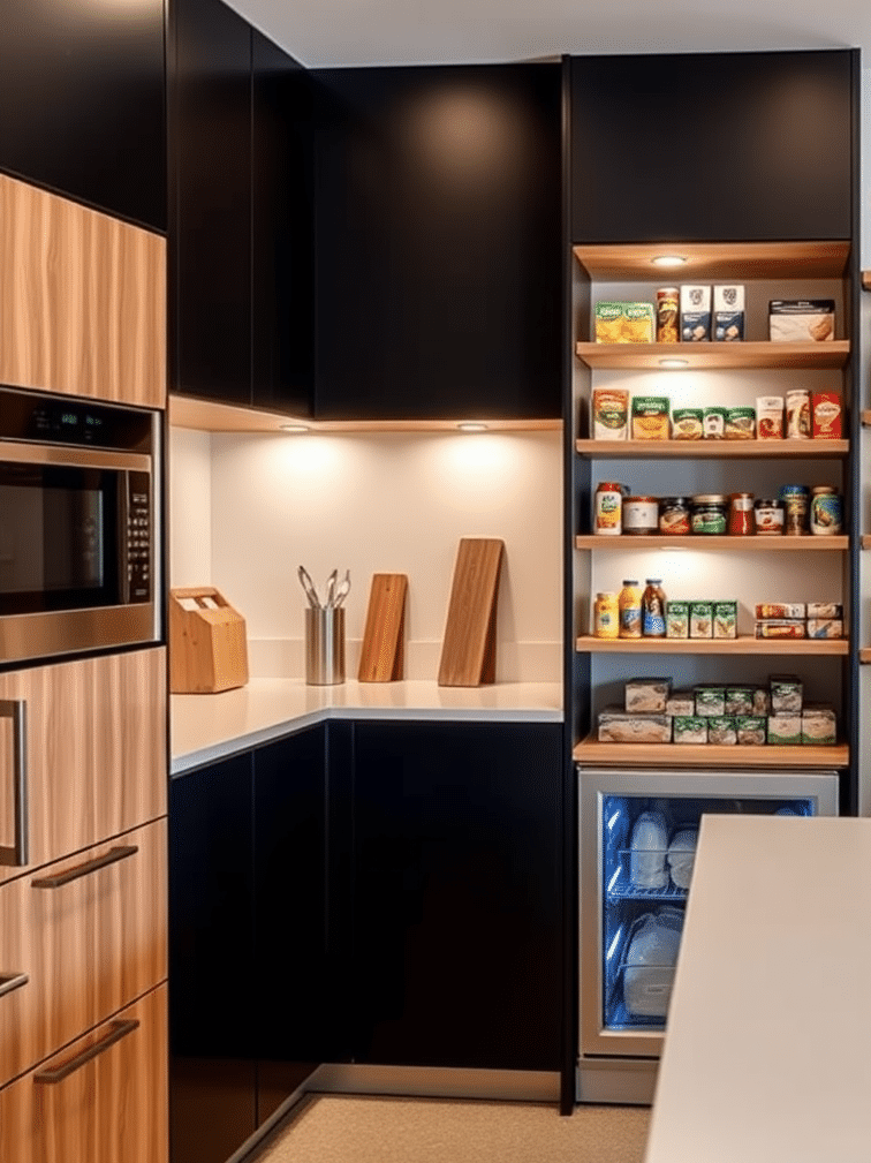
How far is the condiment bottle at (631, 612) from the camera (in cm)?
388.5
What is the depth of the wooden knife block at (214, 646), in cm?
402.3
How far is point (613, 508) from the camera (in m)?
3.842
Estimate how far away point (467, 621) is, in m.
4.191
